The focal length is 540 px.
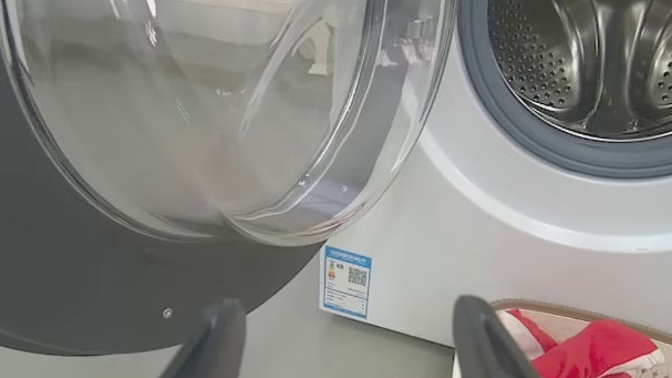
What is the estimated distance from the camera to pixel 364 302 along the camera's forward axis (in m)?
0.760

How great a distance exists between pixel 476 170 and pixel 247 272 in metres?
0.310

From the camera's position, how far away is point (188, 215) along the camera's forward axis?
1.171 feet

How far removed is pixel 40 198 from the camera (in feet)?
0.905

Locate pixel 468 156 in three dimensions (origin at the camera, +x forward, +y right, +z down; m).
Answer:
(0.616, 0.153, -0.036)

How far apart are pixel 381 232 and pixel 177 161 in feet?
1.340

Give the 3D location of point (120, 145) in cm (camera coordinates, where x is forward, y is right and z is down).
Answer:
(29.4, -11.5, -2.3)

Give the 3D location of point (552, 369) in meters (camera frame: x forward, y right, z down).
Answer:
(0.516, 0.216, 0.179)

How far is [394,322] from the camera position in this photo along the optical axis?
0.753 m

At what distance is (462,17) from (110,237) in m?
0.399

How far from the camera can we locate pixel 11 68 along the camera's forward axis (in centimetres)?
24.5

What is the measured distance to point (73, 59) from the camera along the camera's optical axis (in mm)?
257

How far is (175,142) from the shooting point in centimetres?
31.4

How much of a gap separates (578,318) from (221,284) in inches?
17.11

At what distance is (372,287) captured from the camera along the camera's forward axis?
74.0cm

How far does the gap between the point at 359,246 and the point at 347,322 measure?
0.152m

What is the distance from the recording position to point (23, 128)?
0.847 feet

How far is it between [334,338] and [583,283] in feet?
1.134
